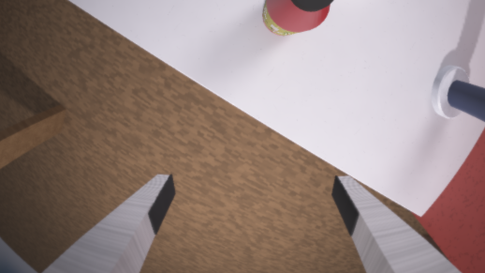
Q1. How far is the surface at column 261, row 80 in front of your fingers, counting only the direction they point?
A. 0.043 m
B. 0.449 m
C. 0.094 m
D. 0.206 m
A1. D

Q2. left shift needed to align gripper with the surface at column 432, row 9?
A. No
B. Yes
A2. A

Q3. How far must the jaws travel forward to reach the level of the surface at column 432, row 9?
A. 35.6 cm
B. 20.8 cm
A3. B

